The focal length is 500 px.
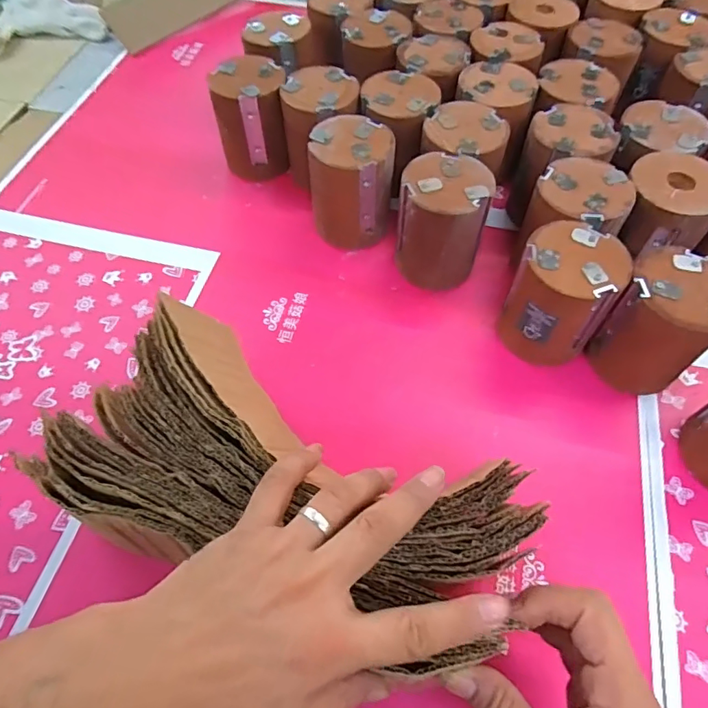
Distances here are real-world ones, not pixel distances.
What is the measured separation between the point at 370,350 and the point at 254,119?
10.48 inches

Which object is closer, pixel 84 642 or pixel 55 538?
pixel 84 642

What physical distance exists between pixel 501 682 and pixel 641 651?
0.482 feet

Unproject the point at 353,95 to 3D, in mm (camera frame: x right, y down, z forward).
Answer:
(0, -255, 490)

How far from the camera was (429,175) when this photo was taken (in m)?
0.426

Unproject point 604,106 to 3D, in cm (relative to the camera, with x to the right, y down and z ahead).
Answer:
(24.0, -23.8, 47.9)

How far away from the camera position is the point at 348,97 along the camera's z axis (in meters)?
0.487

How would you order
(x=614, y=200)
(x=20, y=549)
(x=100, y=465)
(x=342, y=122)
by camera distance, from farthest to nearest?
1. (x=342, y=122)
2. (x=614, y=200)
3. (x=20, y=549)
4. (x=100, y=465)

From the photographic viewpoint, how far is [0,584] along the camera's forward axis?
354mm

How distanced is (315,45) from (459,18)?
166 millimetres

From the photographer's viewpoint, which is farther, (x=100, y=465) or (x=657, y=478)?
(x=657, y=478)

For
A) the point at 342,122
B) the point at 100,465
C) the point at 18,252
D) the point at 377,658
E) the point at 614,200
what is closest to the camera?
the point at 377,658

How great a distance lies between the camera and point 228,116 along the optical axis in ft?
1.683

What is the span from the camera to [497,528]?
0.267 meters

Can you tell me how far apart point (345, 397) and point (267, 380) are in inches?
2.77

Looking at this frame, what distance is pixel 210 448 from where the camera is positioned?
0.961ft

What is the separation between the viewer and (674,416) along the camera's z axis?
415 millimetres

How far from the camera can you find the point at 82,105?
2.035ft

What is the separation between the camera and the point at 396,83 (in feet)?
1.636

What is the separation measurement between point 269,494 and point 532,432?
0.848ft

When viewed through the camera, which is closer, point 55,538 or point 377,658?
point 377,658

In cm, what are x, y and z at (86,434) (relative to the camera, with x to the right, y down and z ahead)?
(-16.0, 4.8, 29.8)

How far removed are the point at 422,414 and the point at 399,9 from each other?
46.6 centimetres
